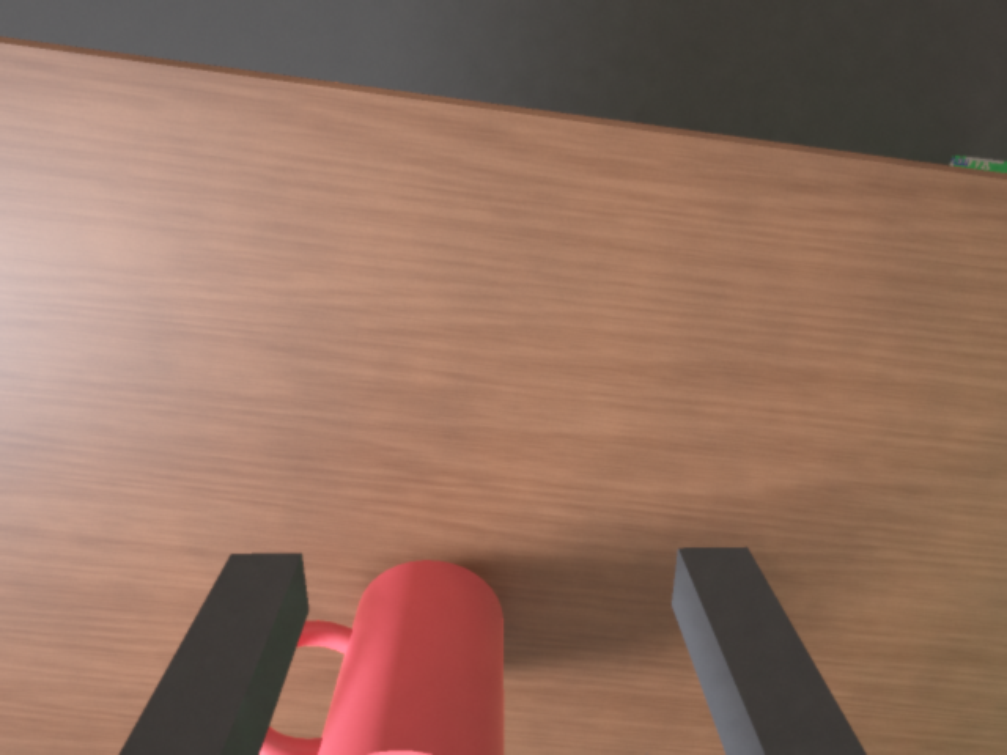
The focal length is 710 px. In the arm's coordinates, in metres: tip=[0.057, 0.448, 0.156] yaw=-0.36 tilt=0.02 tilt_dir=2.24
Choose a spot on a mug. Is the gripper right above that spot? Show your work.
Mug: at (413, 669)
Where the gripper would land: (494, 346)
Gap right in the picture ≈ -0.029 m
Gap up in the picture ≈ -0.099 m
Picture right, in the arm's axes = (cos(yaw), sin(yaw)) = (cos(-0.36), sin(-0.36)) = (0.936, -0.352)
Picture up, in the arm's axes = (-sin(yaw), cos(yaw)) = (0.352, 0.936)
Move = gap right × picture right + gap up × picture up = -0.029 × (0.936, -0.352) + (-0.099) × (0.352, 0.936) = (-0.062, -0.082) m
New position = tip + move = (0.057, 0.448) + (-0.062, -0.082) = (-0.005, 0.366) m
Length of the move = √((-0.062)² + (-0.082)²) = 0.103 m
Lined up (within 0.02 m)? 0.103 ≥ 0.02, so no
